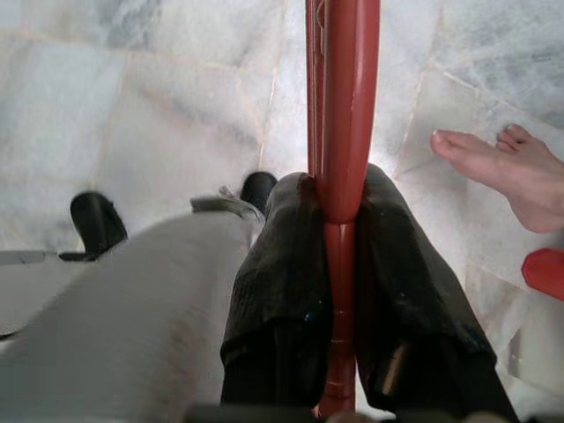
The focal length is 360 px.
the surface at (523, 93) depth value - 687 mm
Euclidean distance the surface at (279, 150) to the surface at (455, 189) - 347 mm
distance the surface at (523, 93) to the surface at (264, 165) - 527 mm
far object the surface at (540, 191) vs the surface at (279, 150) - the surface at (279, 150)
